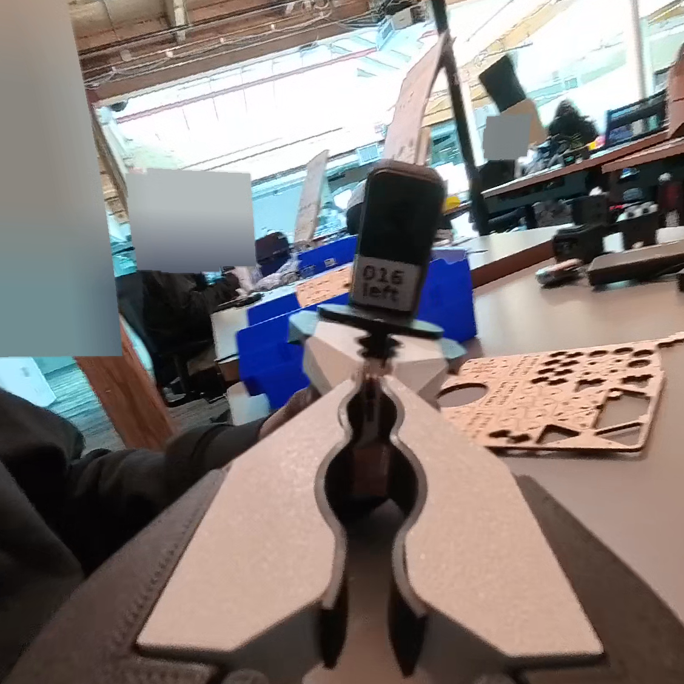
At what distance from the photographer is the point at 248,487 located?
0.09 metres

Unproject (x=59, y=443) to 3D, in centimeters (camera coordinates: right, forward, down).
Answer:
(-21.0, 37.3, 8.2)

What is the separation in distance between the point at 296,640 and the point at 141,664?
0.78 inches

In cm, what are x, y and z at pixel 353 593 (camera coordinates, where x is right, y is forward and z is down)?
(0.7, 23.3, 13.3)

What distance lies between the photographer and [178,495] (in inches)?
12.93

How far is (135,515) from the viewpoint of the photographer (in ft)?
1.12

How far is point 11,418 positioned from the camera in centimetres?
34.8

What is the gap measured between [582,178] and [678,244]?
7.017 feet

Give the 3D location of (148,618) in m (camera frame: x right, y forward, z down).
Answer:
(-0.027, 0.064, 0.039)

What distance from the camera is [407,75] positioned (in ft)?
5.12

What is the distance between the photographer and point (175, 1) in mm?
5227

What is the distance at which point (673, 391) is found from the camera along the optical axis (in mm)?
321

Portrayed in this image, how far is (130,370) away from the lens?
1.88 metres

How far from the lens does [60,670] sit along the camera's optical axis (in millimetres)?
57
